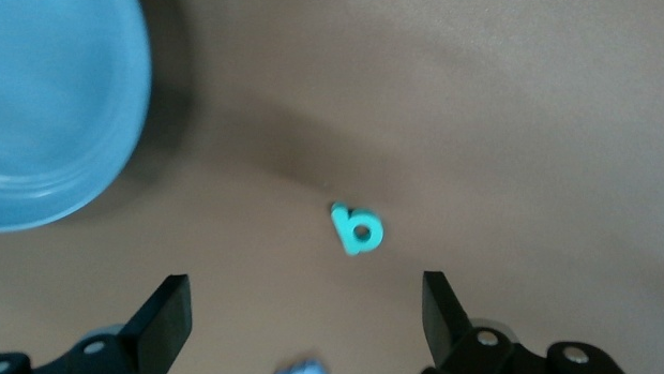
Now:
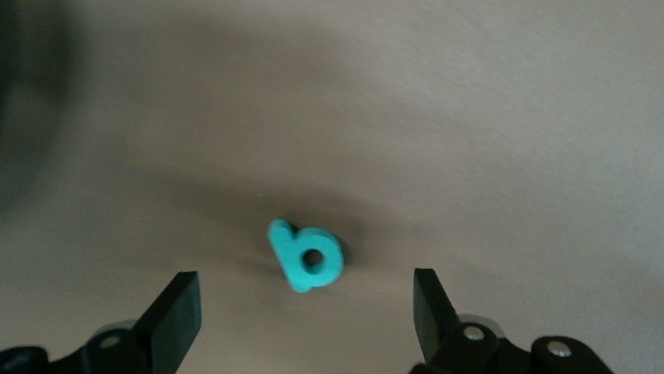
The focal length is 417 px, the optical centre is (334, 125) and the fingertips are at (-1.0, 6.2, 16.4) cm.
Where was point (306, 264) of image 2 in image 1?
[356, 235]
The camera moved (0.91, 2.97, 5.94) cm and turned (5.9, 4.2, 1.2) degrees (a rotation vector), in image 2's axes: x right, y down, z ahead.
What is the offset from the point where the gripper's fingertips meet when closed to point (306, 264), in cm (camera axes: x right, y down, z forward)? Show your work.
Same point in image 1: (356, 235)
Lens distortion: small
Without the rotation = (356, 235) rotated by (-5.9, -4.2, -1.2) degrees = (328, 282)
Shift in x = 328 - 306 = 22 px
Pixels from centre = 328 - 334 = -6 px
Depth = (focal length * move right - pixels from centre * move ahead) / shift = (417 * 0.91 - (-6) * 5.94) / 22 = (379.47 - (-35.64)) / 22 = 415.11 / 22 = 18.9 cm
Right of the camera = (x - centre x) * depth / focal length = (306 - 334) * 18.9 / 417 = -1.3 cm
Down from the camera = (y - centre y) * depth / focal length = (264 - 125) * 18.9 / 417 = 6.3 cm
Offset = (right, down, depth) - fingertips = (-1.3, 6.3, 18.9) - (-1.0, 6.2, 16.4) = (-0.3, 0.1, 2.5) cm
Between the fingers? no
